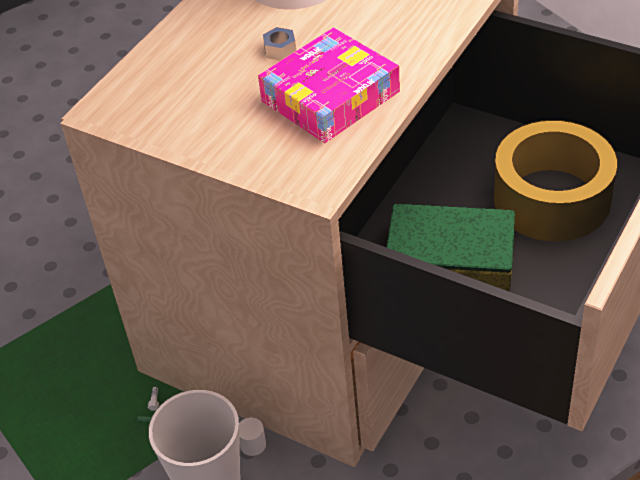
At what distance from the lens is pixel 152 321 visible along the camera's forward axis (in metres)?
1.091

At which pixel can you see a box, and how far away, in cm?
(329, 84), 90.2 cm

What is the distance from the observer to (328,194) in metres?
0.860

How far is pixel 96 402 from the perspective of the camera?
115.7 centimetres

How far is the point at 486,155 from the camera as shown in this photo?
3.622 feet

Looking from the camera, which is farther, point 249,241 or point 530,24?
point 530,24

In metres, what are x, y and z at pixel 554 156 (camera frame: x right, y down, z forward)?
(0.215, -0.077, 1.071)

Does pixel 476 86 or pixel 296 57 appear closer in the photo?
pixel 296 57

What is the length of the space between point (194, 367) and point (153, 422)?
112mm

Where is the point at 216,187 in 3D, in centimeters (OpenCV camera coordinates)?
(-7.9, -4.0, 88.8)

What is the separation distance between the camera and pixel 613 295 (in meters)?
0.809

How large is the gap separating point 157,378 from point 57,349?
0.386 feet

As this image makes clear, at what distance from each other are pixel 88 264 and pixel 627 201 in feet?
1.918

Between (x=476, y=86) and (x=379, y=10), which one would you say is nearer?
(x=379, y=10)

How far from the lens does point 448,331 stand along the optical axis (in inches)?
35.18

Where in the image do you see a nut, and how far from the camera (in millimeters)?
[279,43], 986 millimeters

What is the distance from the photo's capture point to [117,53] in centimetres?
154.2

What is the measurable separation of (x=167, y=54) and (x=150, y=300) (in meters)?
0.226

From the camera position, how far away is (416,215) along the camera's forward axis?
1.014m
